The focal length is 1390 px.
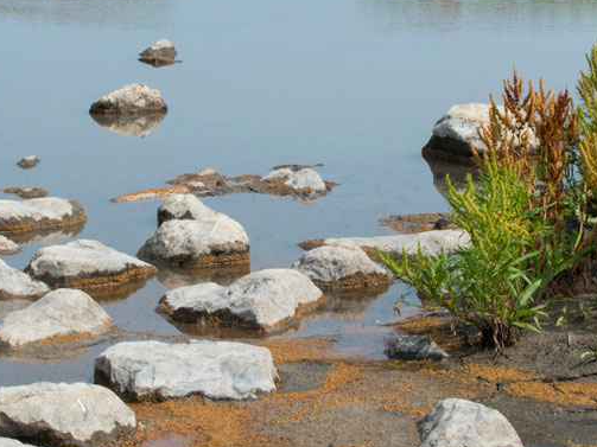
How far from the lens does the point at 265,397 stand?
238 inches

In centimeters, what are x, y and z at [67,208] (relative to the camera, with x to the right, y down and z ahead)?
(-158, -11, 947)

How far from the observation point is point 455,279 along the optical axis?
672 centimetres

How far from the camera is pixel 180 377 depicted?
6140 millimetres

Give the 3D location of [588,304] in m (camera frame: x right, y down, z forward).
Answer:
(1.45, 0.41, 7.05)

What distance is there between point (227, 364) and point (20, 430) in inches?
42.6

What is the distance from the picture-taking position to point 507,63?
643 inches

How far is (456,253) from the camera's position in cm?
663

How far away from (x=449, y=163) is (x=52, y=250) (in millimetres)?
4408

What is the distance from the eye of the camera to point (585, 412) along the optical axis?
5790 millimetres

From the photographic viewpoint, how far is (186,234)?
8453 millimetres

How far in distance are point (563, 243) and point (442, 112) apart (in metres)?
6.49

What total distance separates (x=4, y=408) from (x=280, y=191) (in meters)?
5.01

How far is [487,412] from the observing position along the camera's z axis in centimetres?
541

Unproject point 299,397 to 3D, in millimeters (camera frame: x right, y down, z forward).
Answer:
(4, 758, 6059)

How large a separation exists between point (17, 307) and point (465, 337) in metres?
2.50

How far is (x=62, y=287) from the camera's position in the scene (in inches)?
303
